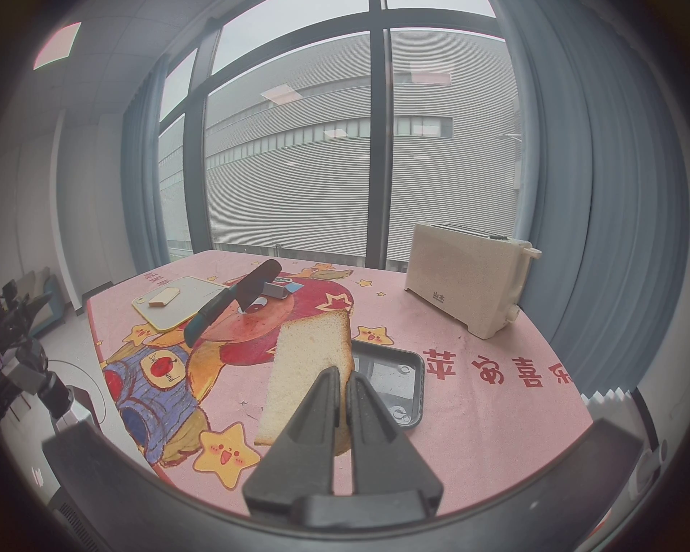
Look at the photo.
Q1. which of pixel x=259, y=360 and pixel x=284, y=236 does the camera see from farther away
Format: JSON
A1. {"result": "pixel x=284, y=236"}

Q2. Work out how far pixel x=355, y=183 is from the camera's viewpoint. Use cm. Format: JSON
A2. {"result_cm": 90.4}

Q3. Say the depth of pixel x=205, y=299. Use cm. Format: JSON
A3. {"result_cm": 37.0}

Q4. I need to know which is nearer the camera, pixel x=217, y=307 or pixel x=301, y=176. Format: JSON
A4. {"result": "pixel x=217, y=307"}

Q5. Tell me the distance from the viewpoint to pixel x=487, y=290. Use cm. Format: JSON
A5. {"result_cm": 25.3}

